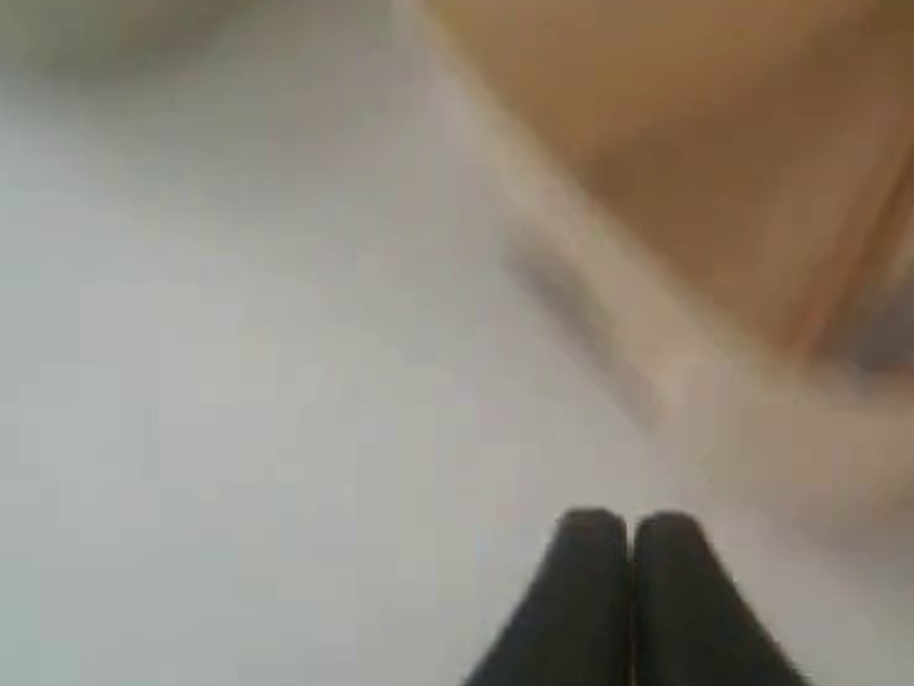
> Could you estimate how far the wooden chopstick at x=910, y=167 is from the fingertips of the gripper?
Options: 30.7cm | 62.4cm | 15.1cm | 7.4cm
30.7cm
